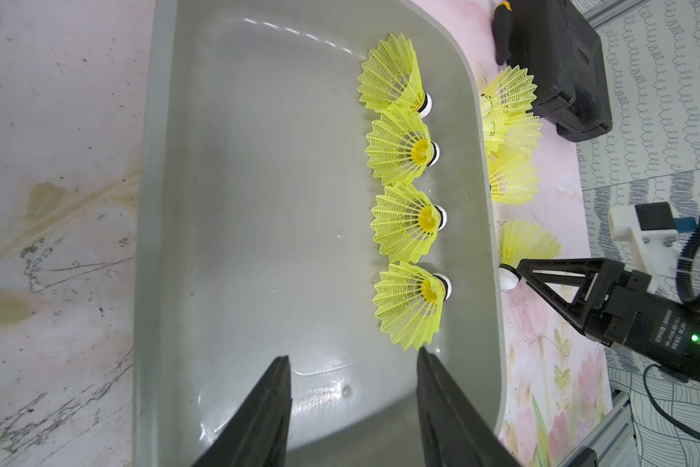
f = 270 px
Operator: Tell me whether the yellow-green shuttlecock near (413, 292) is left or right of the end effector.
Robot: right
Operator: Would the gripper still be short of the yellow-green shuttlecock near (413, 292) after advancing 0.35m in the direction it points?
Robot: no
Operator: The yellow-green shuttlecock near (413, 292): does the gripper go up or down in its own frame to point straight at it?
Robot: down
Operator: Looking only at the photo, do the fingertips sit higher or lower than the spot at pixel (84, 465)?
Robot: higher
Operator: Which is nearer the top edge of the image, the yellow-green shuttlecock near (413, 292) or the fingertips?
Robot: the yellow-green shuttlecock near (413, 292)
